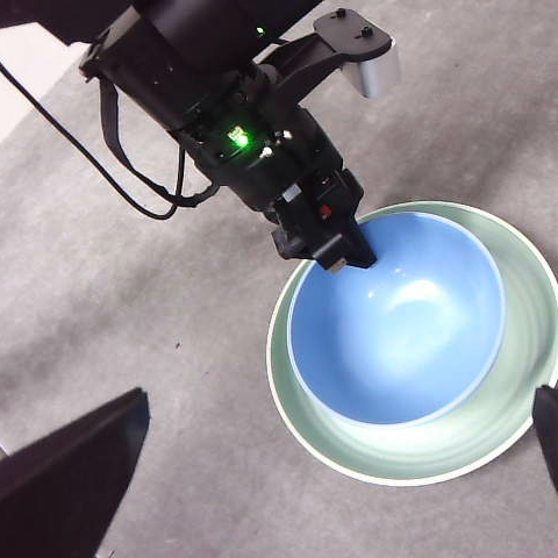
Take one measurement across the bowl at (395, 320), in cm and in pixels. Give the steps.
Physical size ≈ 13.8 cm
Opposite edges: (396, 213), (396, 423)
Size in the image = 423 - 213 = 210 px
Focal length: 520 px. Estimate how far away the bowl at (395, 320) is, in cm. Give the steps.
Distance from the camera = focal length · physical size / size in the image = 520 · 13.8 / 210 = 34.2 cm
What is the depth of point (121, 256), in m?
0.525
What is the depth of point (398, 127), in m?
0.475
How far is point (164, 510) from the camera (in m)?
0.375
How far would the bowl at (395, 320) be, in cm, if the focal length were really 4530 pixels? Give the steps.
Distance from the camera = focal length · physical size / size in the image = 4530 · 13.8 / 210 = 297.7 cm
